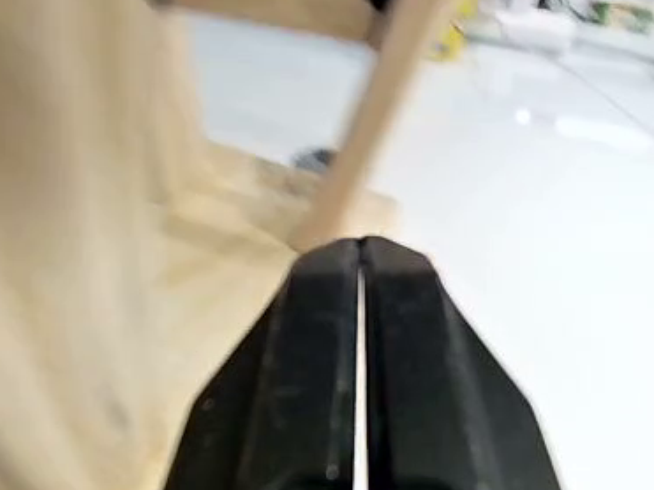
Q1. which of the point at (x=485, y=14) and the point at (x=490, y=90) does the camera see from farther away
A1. I'd go with the point at (x=485, y=14).

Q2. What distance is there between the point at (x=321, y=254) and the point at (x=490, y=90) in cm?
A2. Roughly 48.0 cm in a straight line.

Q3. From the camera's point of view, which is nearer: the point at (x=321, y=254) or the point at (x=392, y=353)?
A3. The point at (x=392, y=353) is closest.

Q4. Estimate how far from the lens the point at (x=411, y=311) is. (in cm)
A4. About 7.0 cm from the camera.

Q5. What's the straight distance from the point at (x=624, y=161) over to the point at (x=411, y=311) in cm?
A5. Best guess: 41.9 cm.

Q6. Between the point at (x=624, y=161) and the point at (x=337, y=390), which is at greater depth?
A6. The point at (x=624, y=161) sits farther back.

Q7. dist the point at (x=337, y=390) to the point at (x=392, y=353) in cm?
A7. roughly 0.8 cm

